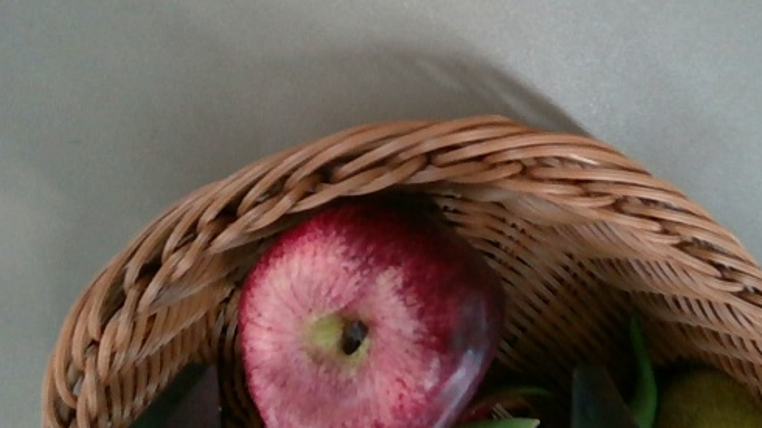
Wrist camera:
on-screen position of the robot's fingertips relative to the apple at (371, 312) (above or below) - below
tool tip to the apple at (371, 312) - 3.1 centimetres
